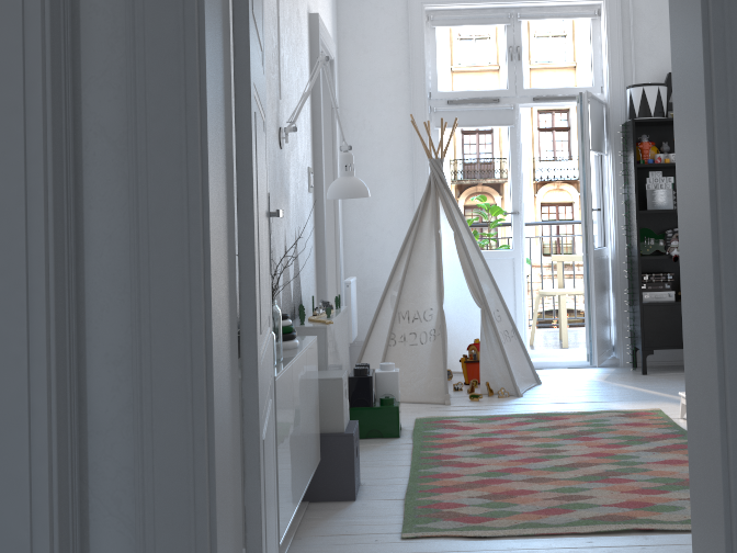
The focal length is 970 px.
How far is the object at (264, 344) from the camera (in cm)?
281.3
